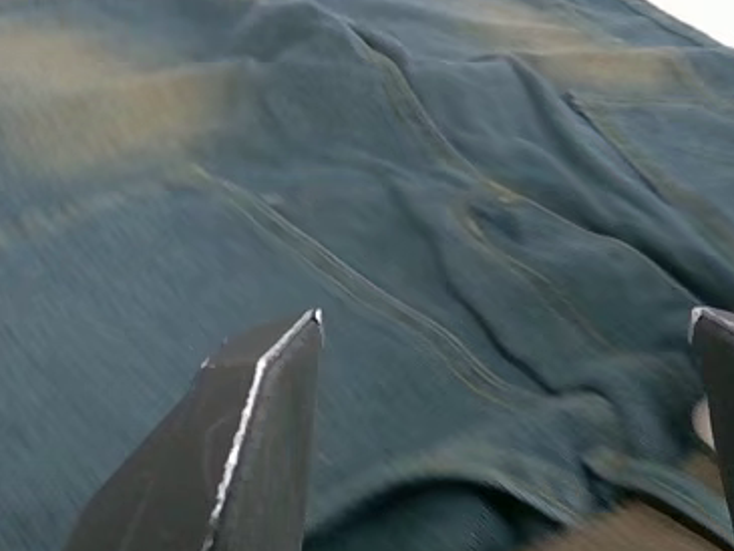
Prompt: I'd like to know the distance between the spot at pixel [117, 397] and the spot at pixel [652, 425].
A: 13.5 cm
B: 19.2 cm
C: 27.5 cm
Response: A

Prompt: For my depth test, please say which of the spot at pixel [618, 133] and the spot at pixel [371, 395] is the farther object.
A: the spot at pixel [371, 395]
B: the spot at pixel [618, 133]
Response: B

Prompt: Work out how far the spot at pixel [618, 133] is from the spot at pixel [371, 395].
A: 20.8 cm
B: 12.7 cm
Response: A

